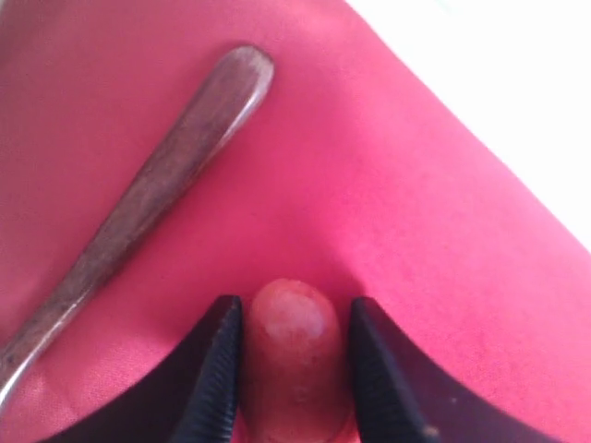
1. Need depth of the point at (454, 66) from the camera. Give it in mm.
The point at (454, 66) sits about 132 mm away.
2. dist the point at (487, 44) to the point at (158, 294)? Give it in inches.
Best guess: 4.6 in.
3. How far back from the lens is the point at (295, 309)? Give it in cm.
10.6 cm.
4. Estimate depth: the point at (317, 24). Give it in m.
Somewhere near 0.119 m.
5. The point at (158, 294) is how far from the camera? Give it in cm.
The depth is 12.2 cm.
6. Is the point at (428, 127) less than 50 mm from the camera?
Nope
